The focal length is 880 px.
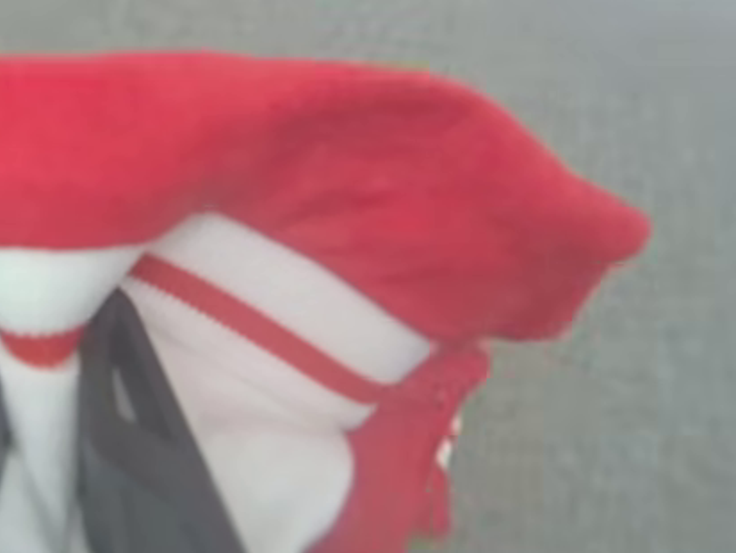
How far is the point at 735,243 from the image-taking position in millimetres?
321

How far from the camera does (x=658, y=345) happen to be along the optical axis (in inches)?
11.32

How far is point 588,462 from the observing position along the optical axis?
0.260m

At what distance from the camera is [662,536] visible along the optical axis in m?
0.254

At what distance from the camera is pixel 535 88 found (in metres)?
0.344

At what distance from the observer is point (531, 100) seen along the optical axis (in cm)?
33.7

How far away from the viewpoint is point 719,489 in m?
0.267

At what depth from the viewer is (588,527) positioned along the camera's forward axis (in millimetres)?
250

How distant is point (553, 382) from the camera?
270mm
